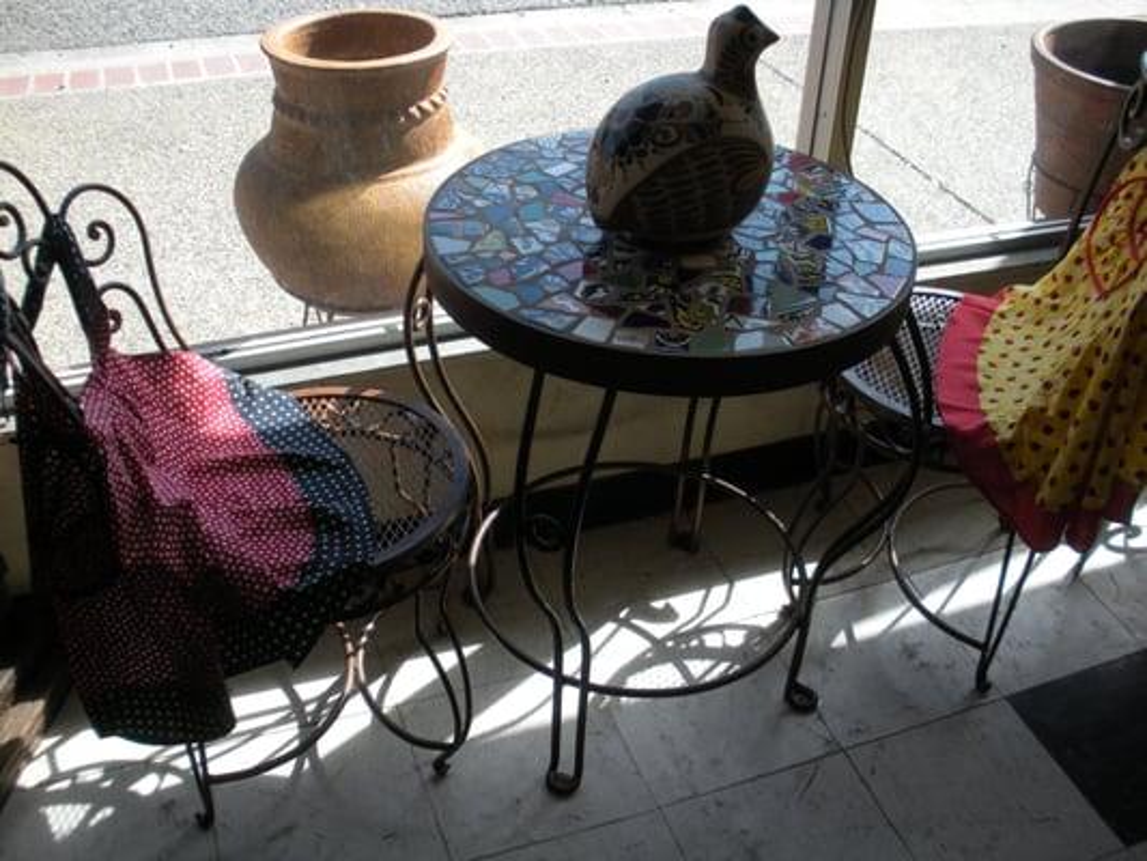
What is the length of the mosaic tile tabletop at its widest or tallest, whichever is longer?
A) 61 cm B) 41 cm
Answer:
A) 61 cm
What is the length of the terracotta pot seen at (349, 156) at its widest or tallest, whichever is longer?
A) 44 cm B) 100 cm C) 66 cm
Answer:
A) 44 cm
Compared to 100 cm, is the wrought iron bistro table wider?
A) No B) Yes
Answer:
A) No
